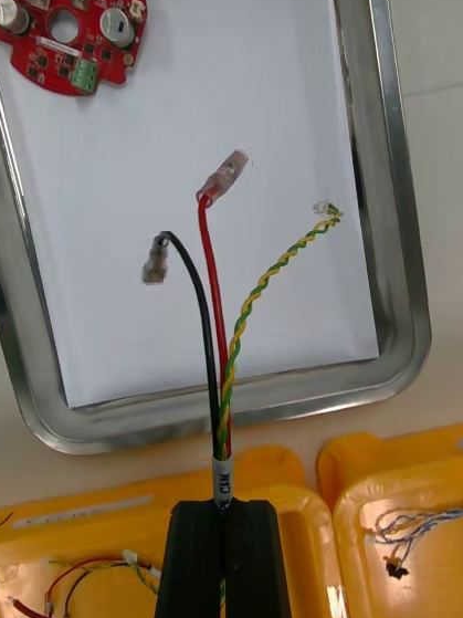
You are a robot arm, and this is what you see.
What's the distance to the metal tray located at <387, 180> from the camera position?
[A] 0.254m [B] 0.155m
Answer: [A] 0.254m
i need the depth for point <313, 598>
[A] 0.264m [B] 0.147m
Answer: [A] 0.264m
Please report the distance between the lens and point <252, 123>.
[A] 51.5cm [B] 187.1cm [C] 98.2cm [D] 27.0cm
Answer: [D] 27.0cm
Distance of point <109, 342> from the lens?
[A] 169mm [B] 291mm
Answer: [B] 291mm
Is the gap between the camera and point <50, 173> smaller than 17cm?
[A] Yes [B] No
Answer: [B] No
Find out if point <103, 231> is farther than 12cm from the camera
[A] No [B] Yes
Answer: [B] Yes
